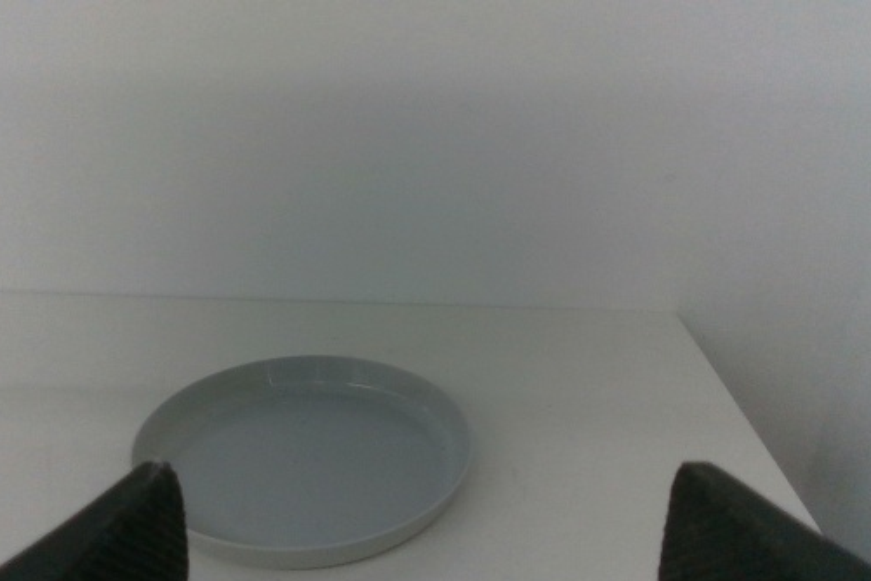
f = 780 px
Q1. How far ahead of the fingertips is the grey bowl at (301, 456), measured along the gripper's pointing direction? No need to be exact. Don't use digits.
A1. Twenty-nine centimetres

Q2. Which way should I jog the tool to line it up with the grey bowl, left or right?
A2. Left

